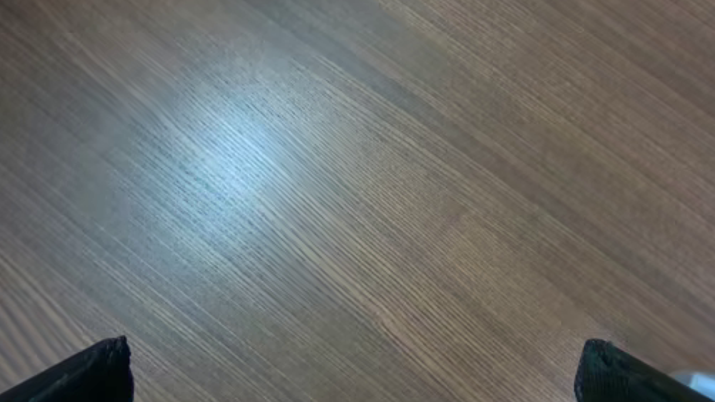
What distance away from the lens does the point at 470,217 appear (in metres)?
0.32

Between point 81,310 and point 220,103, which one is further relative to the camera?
point 220,103

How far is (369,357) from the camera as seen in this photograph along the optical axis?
292mm

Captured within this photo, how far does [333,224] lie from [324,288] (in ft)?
0.14

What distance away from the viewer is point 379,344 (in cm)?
29.5

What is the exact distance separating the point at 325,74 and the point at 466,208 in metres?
0.14

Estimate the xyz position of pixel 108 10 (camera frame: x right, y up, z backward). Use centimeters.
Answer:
(-18.2, 14.0, -33.6)

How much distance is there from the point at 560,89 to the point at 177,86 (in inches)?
10.98

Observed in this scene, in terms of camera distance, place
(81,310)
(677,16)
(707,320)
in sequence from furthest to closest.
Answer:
(677,16) → (707,320) → (81,310)

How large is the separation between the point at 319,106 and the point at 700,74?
29.3cm

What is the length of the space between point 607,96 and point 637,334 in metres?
0.17

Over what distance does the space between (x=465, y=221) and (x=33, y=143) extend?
29.8 centimetres

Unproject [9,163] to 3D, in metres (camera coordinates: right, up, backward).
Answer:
(-0.233, 0.025, -0.307)

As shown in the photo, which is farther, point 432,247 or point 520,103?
point 520,103

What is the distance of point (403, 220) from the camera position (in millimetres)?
313

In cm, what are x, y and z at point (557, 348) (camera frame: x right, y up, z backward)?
(13.0, -9.6, -30.0)

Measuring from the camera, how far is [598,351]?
0.09m

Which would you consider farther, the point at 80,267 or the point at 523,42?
the point at 523,42

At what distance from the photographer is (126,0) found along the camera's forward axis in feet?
1.11

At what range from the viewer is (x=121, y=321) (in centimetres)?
28.9

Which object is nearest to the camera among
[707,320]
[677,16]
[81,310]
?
[81,310]

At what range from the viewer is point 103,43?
33.0 cm

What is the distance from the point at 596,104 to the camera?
0.34 m
